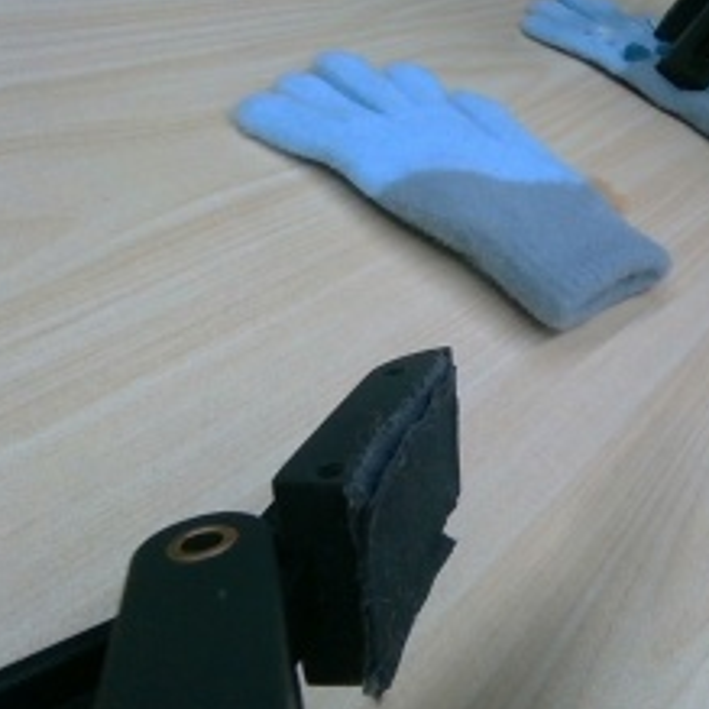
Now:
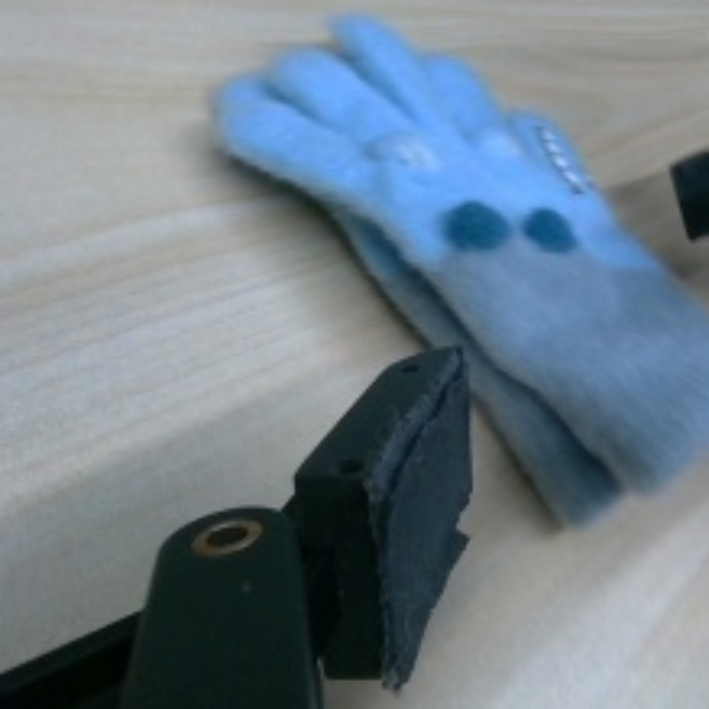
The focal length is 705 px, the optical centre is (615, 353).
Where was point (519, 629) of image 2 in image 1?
[526, 407]
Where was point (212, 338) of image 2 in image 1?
[265, 257]
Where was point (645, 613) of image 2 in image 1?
[633, 395]
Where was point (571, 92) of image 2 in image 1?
[512, 65]
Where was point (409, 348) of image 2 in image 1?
[408, 247]
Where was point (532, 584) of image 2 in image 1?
[532, 380]
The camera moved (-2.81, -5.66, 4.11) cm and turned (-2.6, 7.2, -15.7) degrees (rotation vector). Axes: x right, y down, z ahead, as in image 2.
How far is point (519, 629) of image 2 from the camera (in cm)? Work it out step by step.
In image 1: (526, 407)
Lens distortion: small
Without the rotation = (526, 407) rotated by (2.6, -7.2, 15.7) degrees = (428, 337)
Parallax in y = 337 - 629 = -292 px
Pixels from centre = 337 - 353 = -16 px
Depth = (focal length * move down - pixels from centre * move ahead) / parallax = (705 * (-5.66) - (-16) * 4.11) / (-292) = (-3990.3 - (-65.76)) / (-292) = -3924.54 / (-292) = 13.4 cm
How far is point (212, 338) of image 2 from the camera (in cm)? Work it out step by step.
In image 1: (265, 257)
Lens distortion: small
Without the rotation = (265, 257) rotated by (2.6, -7.2, 15.7) degrees = (191, 105)
Parallax in y = 105 - 338 = -233 px
Pixels from centre = 105 - 353 = -248 px
Depth = (focal length * move down - pixels from centre * move ahead) / parallax = (705 * (-5.66) - (-248) * 4.11) / (-233) = (-3990.3 - (-1019.28)) / (-233) = -2971.02 / (-233) = 12.8 cm
